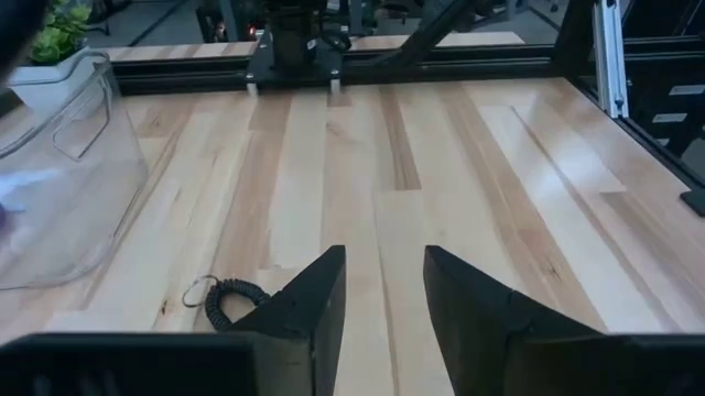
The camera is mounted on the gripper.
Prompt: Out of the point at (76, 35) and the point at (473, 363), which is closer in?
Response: The point at (473, 363).

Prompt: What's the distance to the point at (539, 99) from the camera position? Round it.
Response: Approx. 43 centimeters.

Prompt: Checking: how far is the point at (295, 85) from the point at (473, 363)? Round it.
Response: Approx. 44 centimeters.

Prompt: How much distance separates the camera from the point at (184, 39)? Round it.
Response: Approx. 286 centimeters.

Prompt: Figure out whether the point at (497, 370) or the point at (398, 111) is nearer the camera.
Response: The point at (497, 370).

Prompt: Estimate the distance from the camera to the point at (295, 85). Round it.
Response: Approx. 46 centimeters.

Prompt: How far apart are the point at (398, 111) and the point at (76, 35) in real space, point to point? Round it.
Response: Approx. 37 centimeters.

